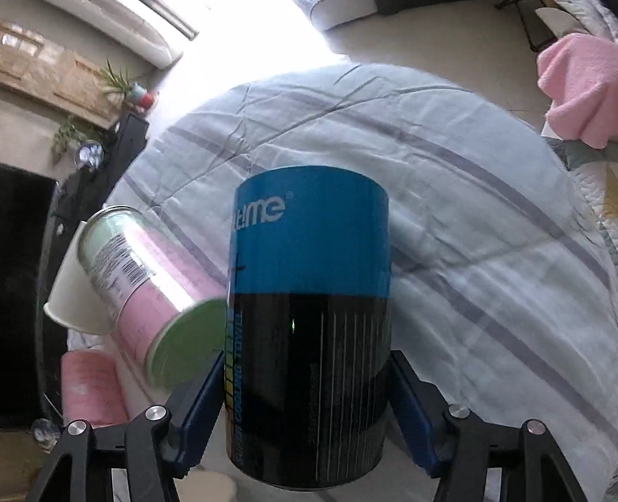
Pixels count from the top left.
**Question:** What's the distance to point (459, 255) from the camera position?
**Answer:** Depth: 4.7 inches.

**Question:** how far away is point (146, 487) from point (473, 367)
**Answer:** ~5.0 inches

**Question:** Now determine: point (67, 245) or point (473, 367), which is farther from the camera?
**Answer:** Point (67, 245) lies farther out.

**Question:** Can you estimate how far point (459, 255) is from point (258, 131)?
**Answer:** About 5.8 inches.

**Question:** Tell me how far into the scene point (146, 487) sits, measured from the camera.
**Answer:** 1.6 inches, roughly.

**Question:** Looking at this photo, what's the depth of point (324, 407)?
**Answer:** Around 3.2 inches.

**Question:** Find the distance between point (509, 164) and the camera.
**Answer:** It's about 4.6 inches away.

